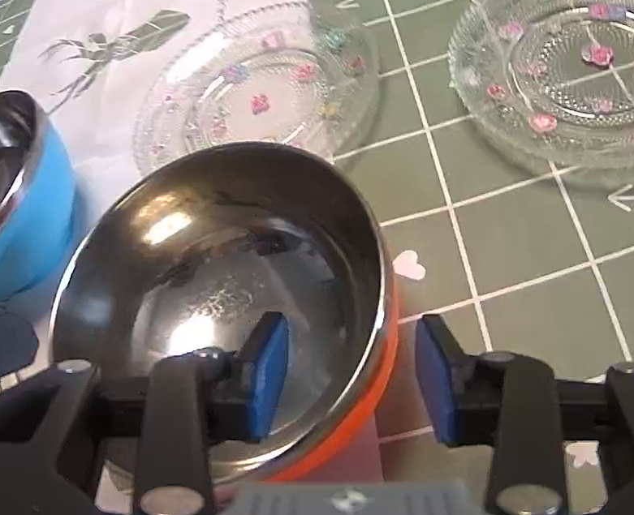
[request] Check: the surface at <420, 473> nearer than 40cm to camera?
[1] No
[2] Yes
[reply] [2]
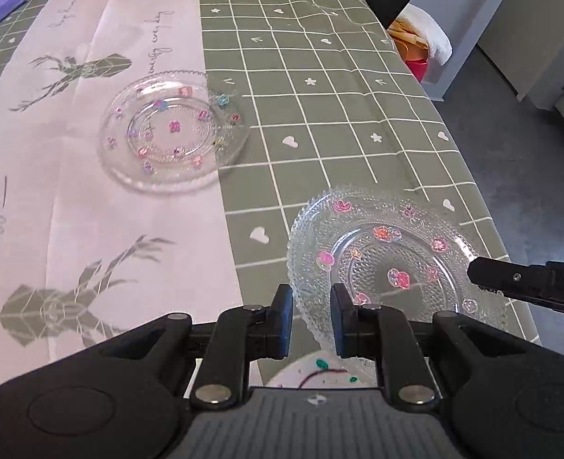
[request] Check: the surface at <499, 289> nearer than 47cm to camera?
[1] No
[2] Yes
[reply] [2]
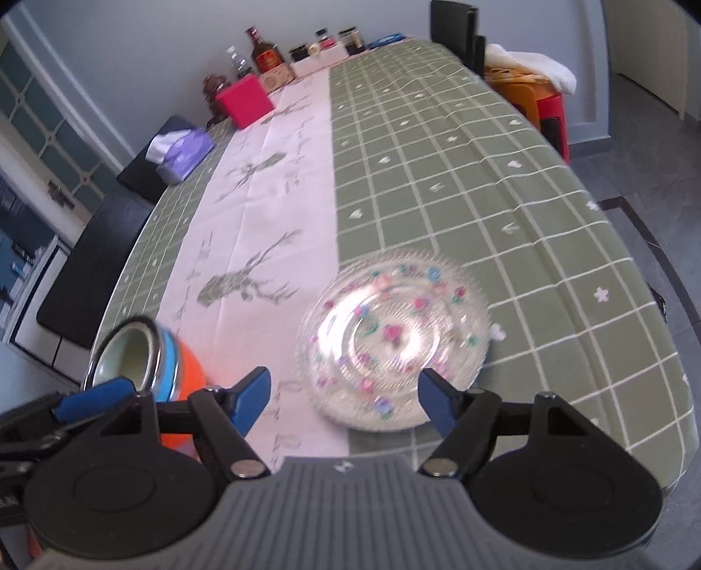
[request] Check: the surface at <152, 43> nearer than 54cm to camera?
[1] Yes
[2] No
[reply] [2]
